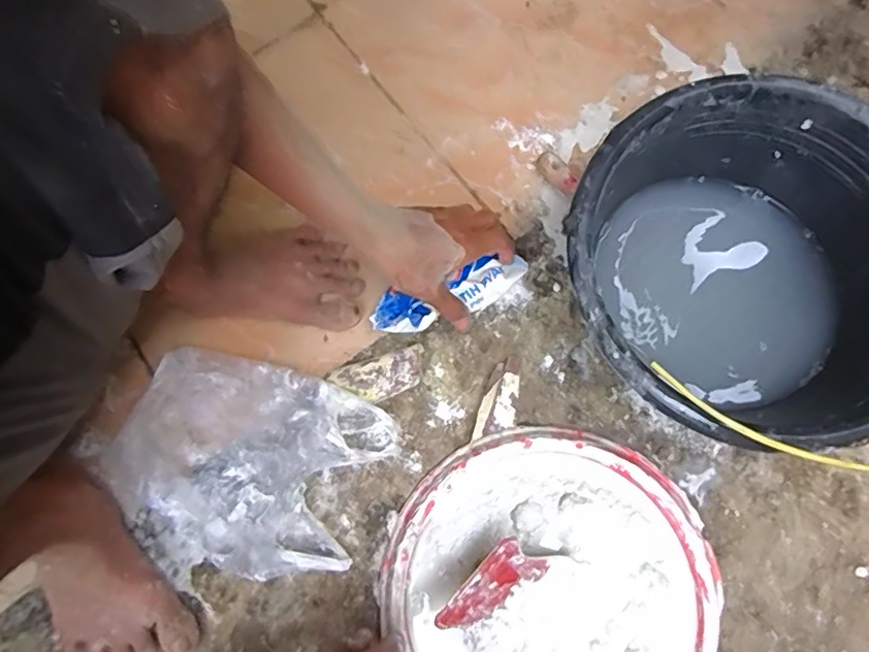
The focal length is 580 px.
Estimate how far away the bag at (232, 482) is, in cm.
56.0
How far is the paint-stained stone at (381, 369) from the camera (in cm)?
59.0
